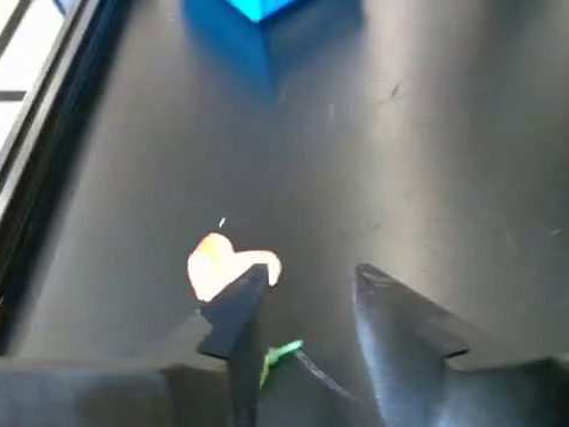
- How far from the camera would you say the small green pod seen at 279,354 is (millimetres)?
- 155 millimetres
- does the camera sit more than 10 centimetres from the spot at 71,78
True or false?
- true
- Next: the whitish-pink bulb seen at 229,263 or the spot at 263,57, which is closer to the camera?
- the whitish-pink bulb seen at 229,263
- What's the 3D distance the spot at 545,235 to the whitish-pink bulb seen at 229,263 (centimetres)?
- 13.7 centimetres
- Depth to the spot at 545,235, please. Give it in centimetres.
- 16.5 centimetres
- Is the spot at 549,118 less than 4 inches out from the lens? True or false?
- false
